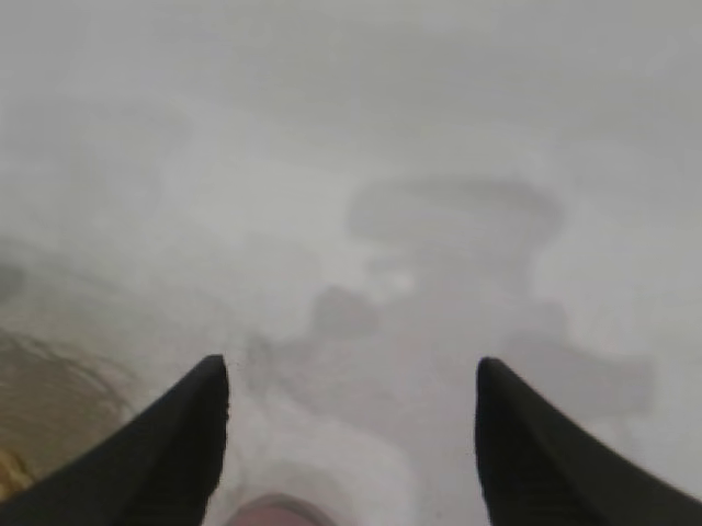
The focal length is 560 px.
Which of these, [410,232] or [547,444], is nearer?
[547,444]

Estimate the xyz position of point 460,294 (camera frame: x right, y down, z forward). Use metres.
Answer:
(0.043, 0.018, 0.229)

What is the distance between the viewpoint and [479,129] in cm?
23.2

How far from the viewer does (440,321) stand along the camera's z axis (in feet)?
0.75

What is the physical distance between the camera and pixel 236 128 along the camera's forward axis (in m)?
0.25

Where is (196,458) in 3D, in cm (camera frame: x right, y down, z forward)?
(-2.8, 3.7, 10.0)

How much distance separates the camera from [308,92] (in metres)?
0.25

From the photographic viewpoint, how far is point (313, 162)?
0.800 ft

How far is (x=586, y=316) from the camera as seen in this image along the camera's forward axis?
220 millimetres

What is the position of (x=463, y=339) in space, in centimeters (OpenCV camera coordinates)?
(4.4, 3.6, 22.7)

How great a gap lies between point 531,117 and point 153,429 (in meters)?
0.19

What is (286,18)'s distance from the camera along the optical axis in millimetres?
251

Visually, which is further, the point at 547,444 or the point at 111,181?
the point at 111,181

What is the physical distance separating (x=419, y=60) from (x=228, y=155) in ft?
0.30

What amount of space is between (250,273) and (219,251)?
17 millimetres

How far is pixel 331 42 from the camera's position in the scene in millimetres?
246

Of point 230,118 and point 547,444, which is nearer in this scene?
point 547,444

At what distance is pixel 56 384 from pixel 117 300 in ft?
0.16

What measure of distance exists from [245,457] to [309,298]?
2.87 inches

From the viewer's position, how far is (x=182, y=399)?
0.10 meters

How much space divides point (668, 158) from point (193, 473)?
205mm
